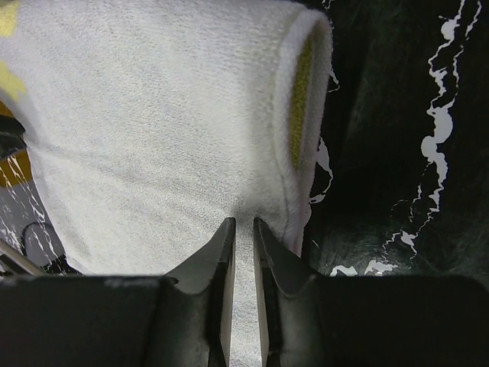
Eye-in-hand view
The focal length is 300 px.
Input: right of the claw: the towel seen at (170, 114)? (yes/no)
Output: no
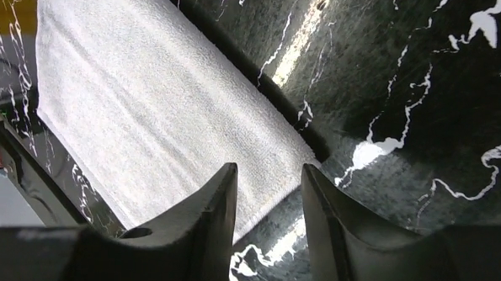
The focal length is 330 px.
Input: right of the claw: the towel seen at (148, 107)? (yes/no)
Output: no
